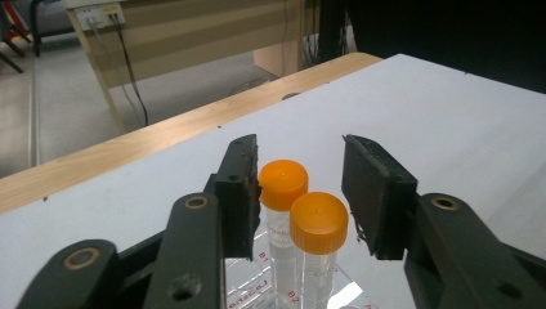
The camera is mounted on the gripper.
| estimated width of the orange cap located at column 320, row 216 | 1.9 centimeters. |
